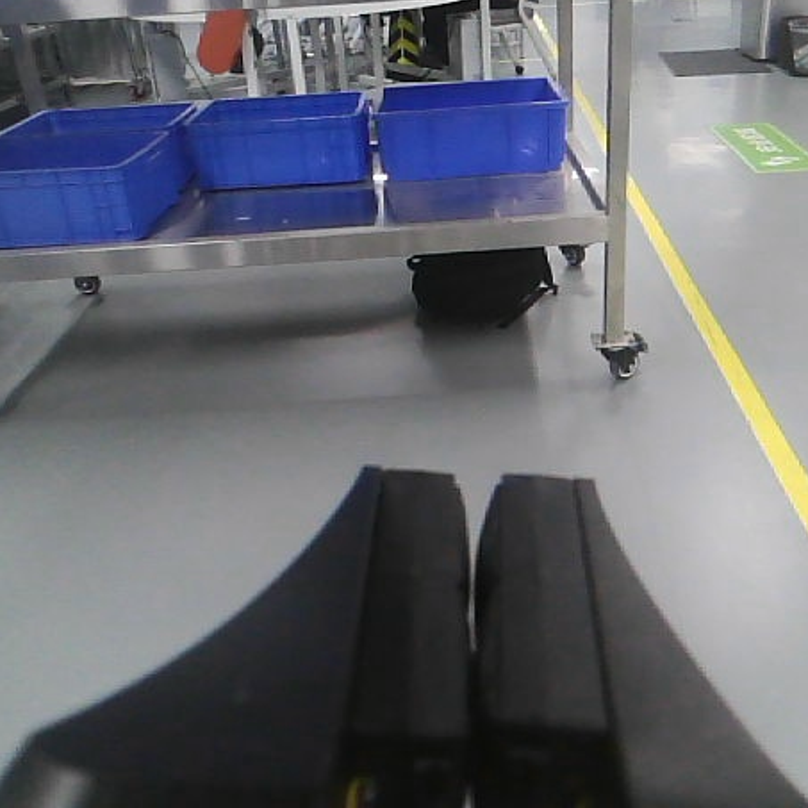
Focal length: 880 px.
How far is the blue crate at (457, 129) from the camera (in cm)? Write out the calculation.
Real span: about 43.2 cm
Edge pixels: (379, 134), (564, 123)
Apparent span = sqrt((564 - 379)^2 + (134 - 123)^2) = 185 px
Distance = focal length * real span / apparent span = 880 * 43.2 / 185 = 205.5 cm
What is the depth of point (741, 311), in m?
2.25
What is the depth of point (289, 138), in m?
2.08
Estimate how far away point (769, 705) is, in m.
1.18
